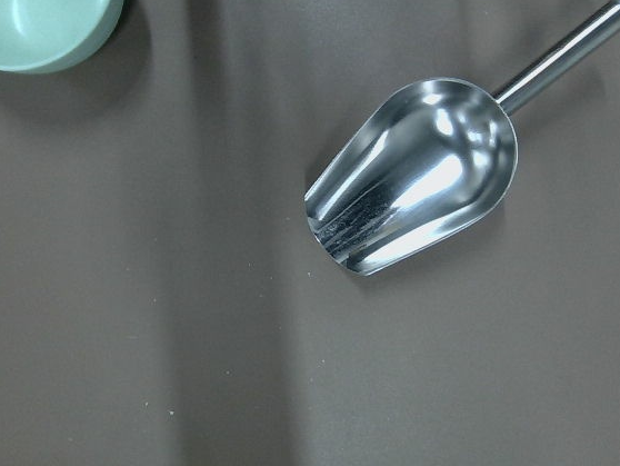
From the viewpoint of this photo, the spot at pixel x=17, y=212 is 38 cm away.
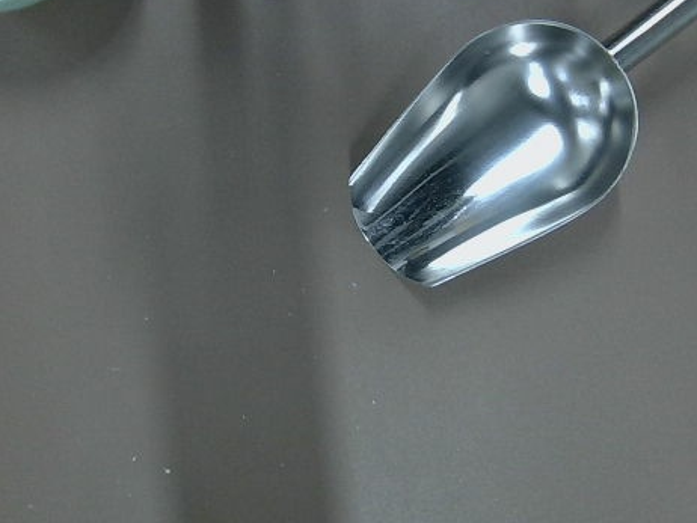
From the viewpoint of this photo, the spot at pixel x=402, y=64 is 36 cm away.
